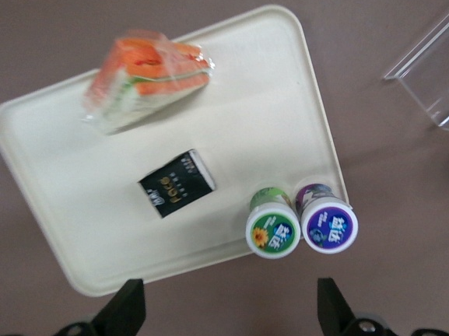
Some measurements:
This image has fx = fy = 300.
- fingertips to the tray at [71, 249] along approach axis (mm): 245
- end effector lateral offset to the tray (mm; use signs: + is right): -241
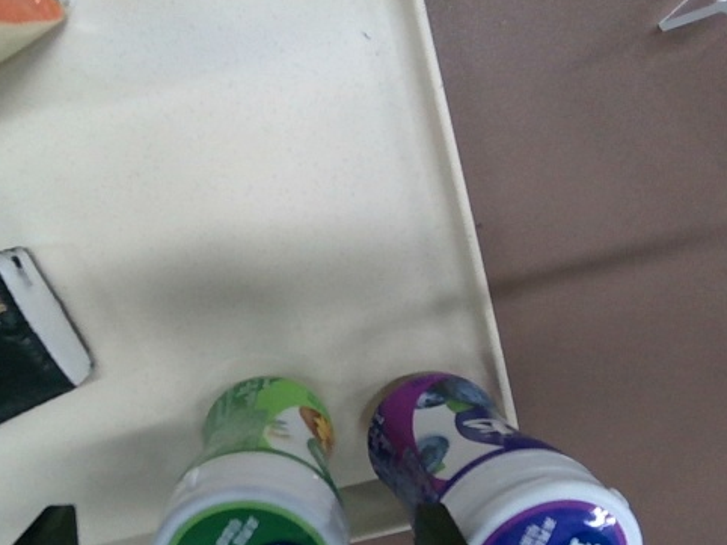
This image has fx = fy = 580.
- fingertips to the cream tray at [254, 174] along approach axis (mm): 68
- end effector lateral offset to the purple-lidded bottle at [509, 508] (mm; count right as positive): +60
